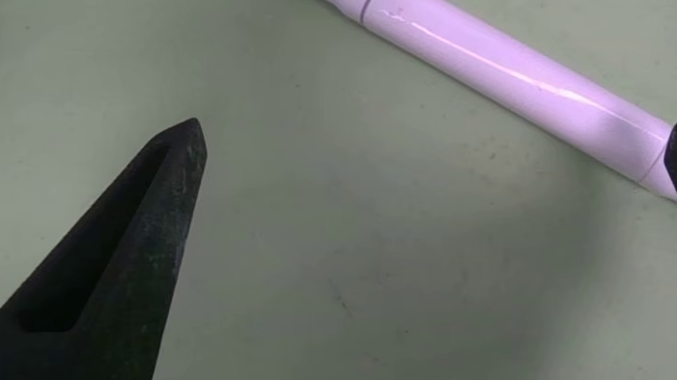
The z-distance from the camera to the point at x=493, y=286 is 0.163 m.
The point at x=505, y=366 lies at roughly 0.162 m from the camera.
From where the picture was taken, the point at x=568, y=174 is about 0.158 m away.
